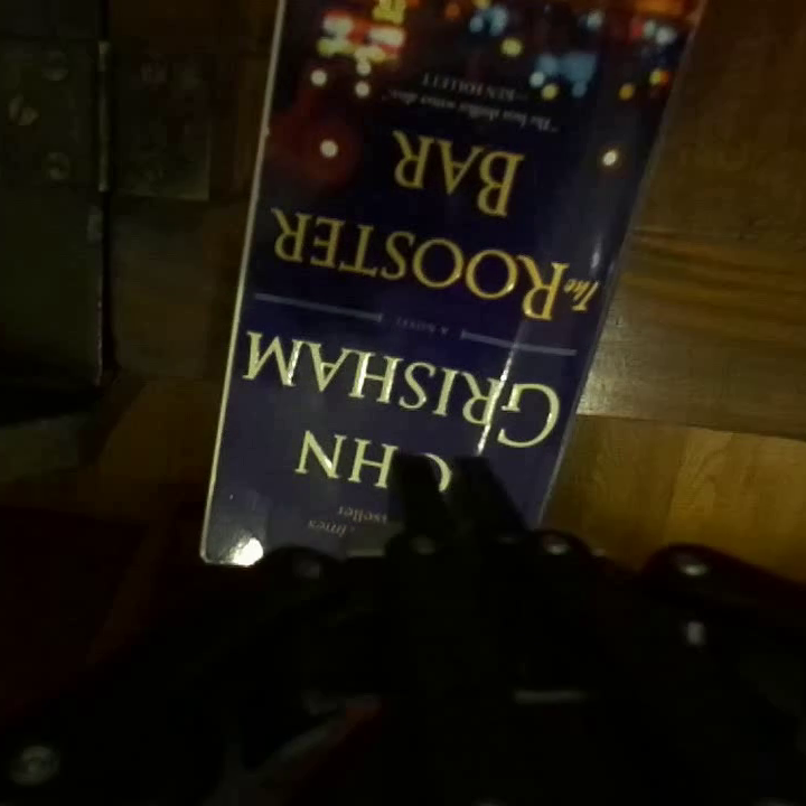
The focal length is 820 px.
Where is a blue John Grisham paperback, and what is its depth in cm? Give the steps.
Pixel: (464, 113)
Edges: (245, 250), (607, 303)
Apparent span = sqrt((607 - 245)**2 + (303 - 250)**2) = 366 px
True span ~ 10.3 cm
Distance from the camera = focal length * true span / apparent span = 820 * 10.3 / 366 = 23.1 cm
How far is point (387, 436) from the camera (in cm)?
24.4
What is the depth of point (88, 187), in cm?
25.0
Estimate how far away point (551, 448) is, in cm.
24.5
